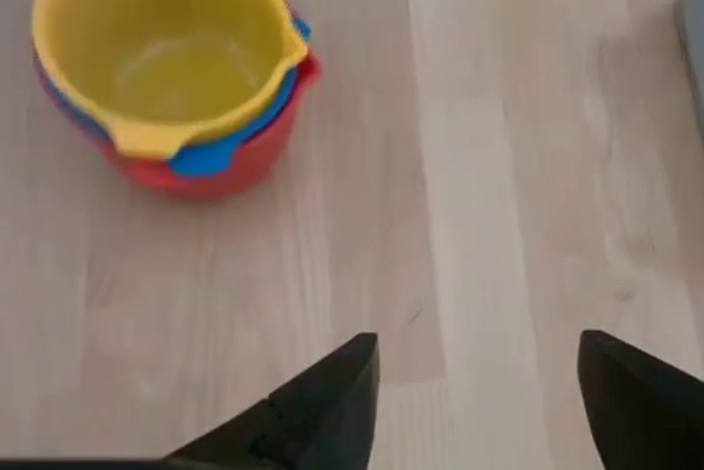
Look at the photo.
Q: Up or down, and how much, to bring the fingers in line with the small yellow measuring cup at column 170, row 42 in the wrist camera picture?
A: up: 6.5 cm
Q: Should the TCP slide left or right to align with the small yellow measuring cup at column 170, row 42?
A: left
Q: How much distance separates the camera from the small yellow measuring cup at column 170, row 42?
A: 20.8 cm
